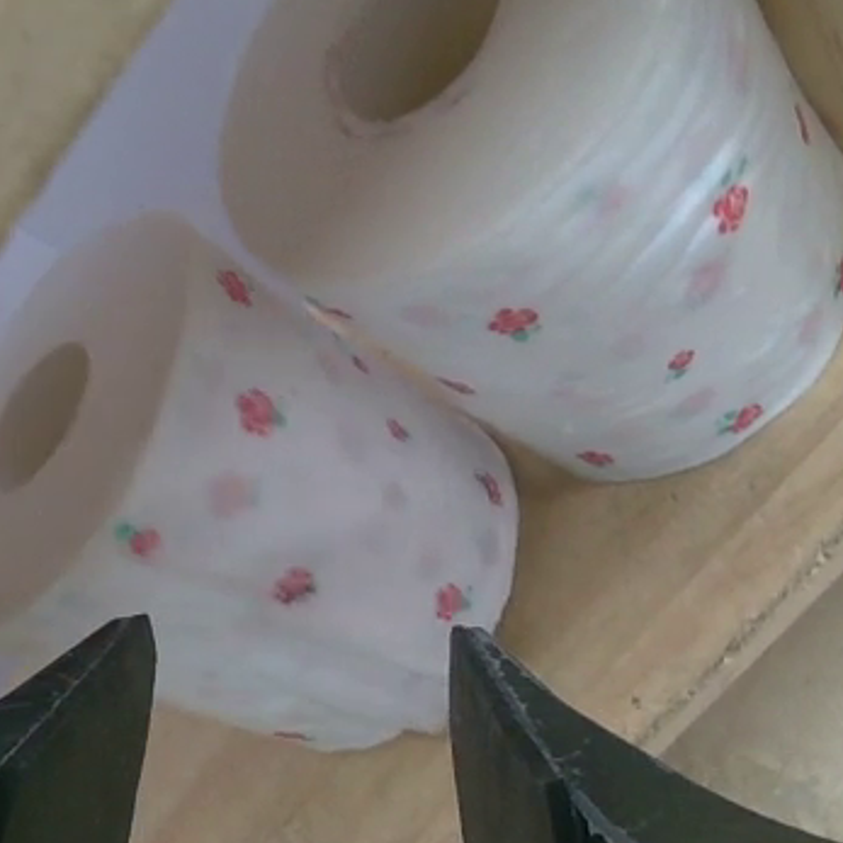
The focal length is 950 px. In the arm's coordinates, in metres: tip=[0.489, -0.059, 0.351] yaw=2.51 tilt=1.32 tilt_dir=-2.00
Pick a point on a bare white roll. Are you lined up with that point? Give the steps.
Bare white roll: at (521, 137)
Going straight down, the gripper lands at: (298, 640)
Offset right in the image ≈ 0.047 m
Offset up in the image ≈ 0.073 m
Image right, in the arm's axes = (cos(yaw), sin(yaw)) = (cos(2.51), sin(2.51)) = (-0.807, 0.590)
Image up, in the arm's axes = (-sin(yaw), cos(yaw)) = (-0.590, -0.807)
Move = offset right * image right + offset up * image up = 0.047 * (-0.807, 0.590) + 0.073 * (-0.590, -0.807) = (-0.081, -0.031) m
Goal = tip + move = (0.489, -0.059) + (-0.081, -0.031) = (0.408, -0.090) m
Distance to move = sqrt((-0.081)^2 + (-0.031)^2) = 0.087 m
Lined up (within 0.02 m)? 0.087 >= 0.02, so no
